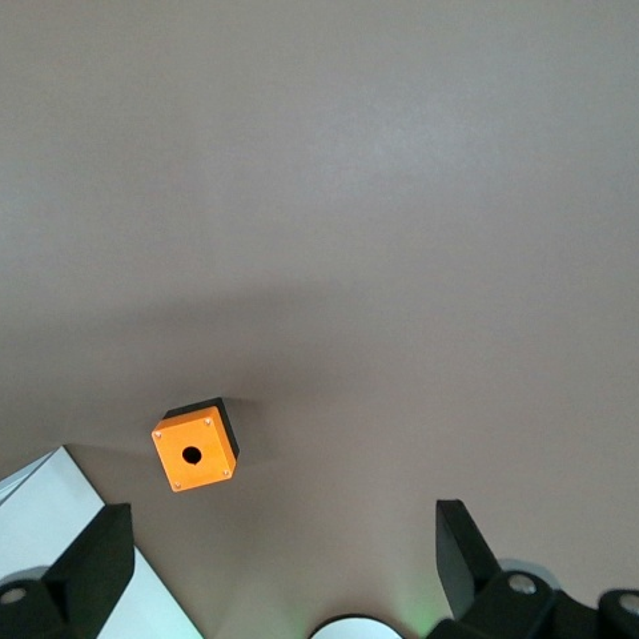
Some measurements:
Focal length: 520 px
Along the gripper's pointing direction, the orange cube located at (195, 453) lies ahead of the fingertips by 40.6 centimetres.
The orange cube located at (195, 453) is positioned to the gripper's left.
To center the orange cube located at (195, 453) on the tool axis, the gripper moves 12.5 centimetres to the left and 13.7 centimetres down.
